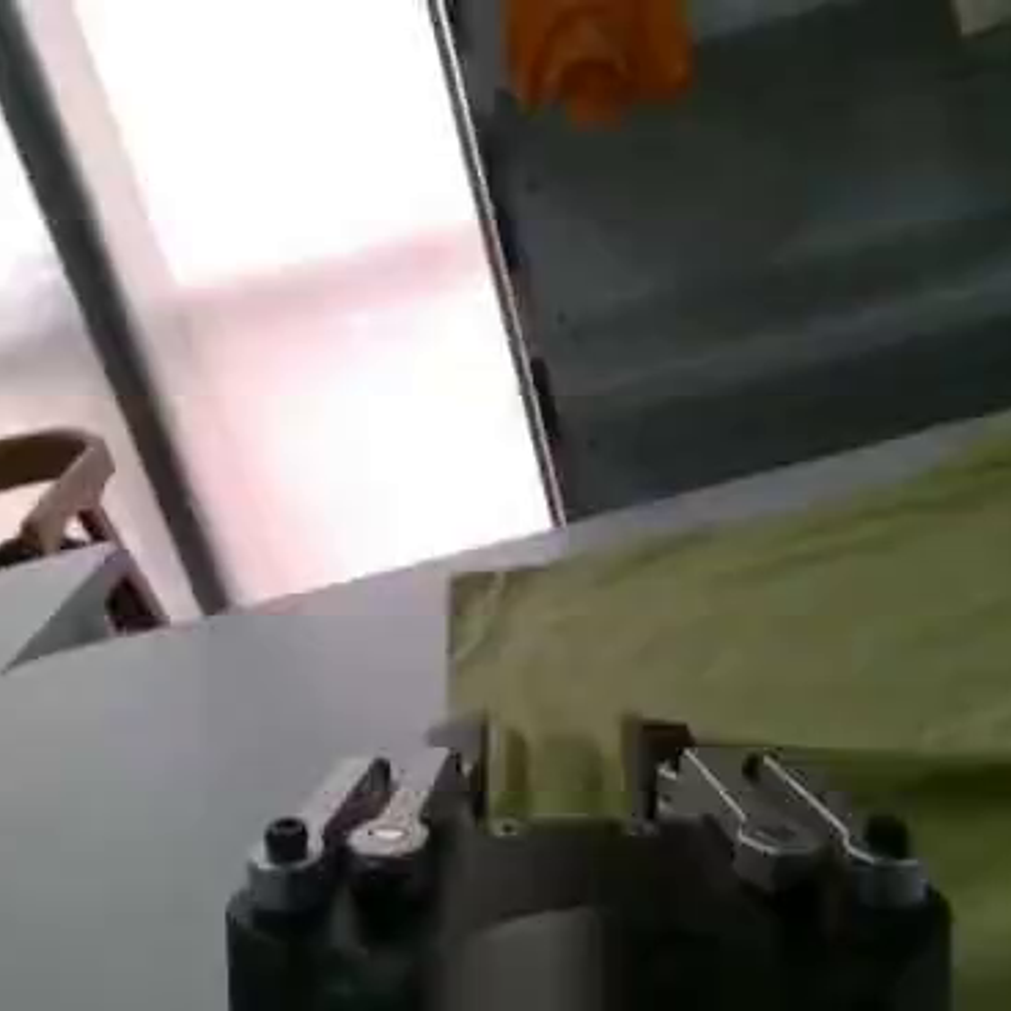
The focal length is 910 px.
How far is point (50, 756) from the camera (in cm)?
41.5
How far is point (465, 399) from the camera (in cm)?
164.2
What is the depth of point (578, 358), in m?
1.183
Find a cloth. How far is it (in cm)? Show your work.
Pixel: (594, 50)
Edges: (509, 61), (690, 61)
Span in the image = 690 − 509 = 181 px
True span ≈ 18.3 cm
Depth = focal length × true span ÷ span in the image = 910 × 18.3 ÷ 181 = 92.0 cm
